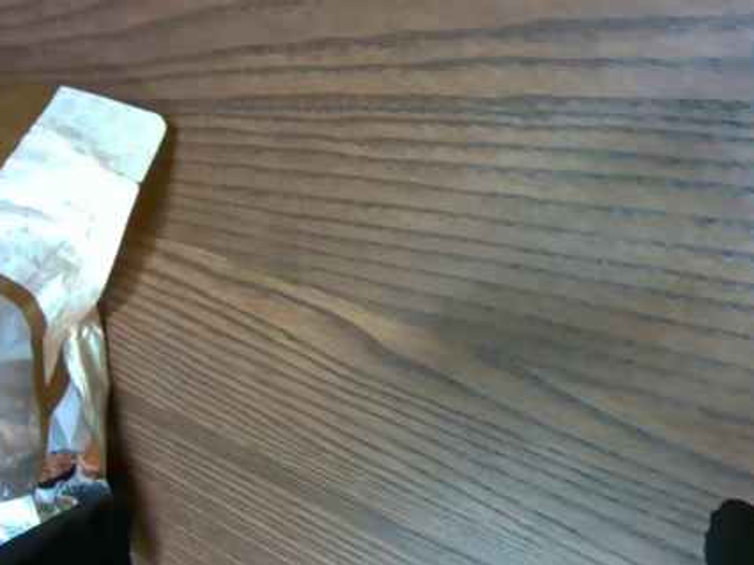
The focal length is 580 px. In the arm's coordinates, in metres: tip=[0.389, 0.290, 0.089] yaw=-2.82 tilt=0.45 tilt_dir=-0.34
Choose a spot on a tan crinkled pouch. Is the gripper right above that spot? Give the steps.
Tan crinkled pouch: pixel (11, 162)
Where the gripper would land: (541, 382)
Error right in the image ≈ -0.186 m
Error up in the image ≈ 0.072 m
Image right, in the arm's axes = (cos(yaw), sin(yaw)) = (cos(-2.82), sin(-2.82)) = (-0.949, -0.316)
Image up, in the arm's axes = (-sin(yaw), cos(yaw)) = (0.316, -0.949)
Move = error right × image right + error up × image up = -0.186 × (-0.949, -0.316) + 0.072 × (0.316, -0.949) = (0.199, -0.010) m
Goal = tip + move = (0.389, 0.290) + (0.199, -0.010) = (0.588, 0.280) m
Length of the move = √(0.199² + (-0.010)²) = 0.199 m
Lined up (within 0.02 m)? 0.199 ≥ 0.02, so no
